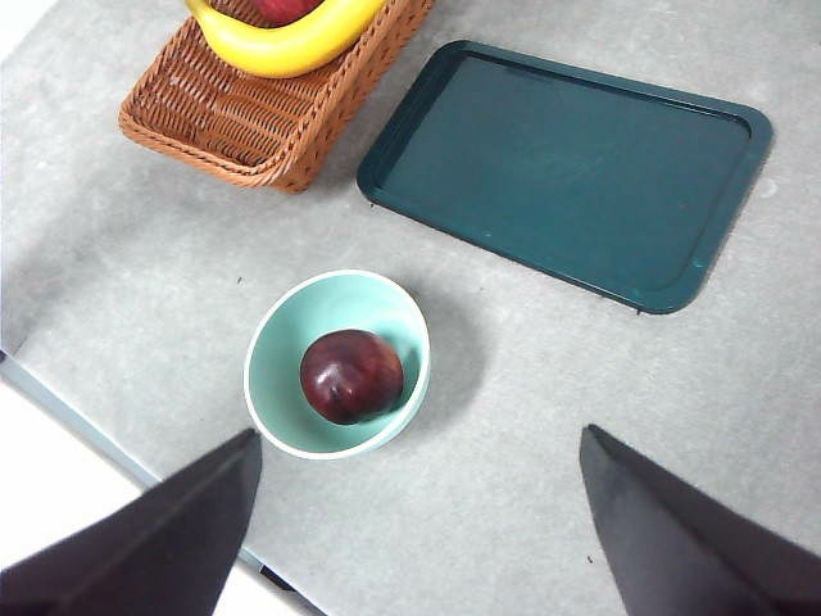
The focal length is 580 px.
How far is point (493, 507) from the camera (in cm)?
34.6
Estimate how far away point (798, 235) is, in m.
0.36
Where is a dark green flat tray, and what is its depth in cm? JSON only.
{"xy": [565, 167], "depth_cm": 41.9}
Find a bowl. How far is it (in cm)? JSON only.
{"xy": [276, 340], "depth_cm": 38.1}
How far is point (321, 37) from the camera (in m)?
0.48
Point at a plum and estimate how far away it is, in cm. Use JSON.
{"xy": [352, 375], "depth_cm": 34.0}
